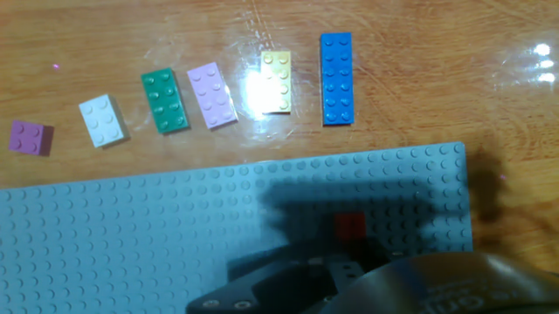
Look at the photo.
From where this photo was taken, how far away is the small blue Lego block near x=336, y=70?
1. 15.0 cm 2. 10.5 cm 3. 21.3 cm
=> 3. 21.3 cm
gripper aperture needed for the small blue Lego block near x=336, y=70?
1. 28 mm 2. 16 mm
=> 2. 16 mm
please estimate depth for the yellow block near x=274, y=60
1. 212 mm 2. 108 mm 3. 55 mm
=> 1. 212 mm
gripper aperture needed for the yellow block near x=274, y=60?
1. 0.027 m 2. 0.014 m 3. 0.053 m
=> 2. 0.014 m
